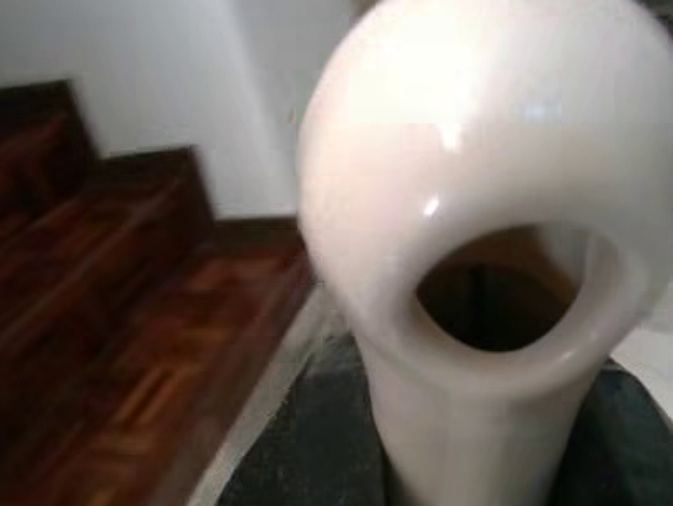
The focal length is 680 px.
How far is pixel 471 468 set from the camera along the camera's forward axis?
0.207 ft

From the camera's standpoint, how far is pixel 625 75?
65 mm

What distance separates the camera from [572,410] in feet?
0.205

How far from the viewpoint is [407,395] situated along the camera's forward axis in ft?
0.198

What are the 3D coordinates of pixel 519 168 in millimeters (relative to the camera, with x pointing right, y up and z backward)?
(18, 8, -65)

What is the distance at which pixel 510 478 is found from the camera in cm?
6.5

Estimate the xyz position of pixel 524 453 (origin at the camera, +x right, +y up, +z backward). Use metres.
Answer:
(0.018, -0.019, -0.062)

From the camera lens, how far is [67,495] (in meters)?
0.894

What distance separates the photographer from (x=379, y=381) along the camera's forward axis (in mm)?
62

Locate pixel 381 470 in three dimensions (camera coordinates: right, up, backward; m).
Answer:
(0.005, -0.022, -0.066)

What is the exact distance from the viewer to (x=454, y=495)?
0.219ft

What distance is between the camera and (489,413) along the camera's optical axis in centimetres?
5.8
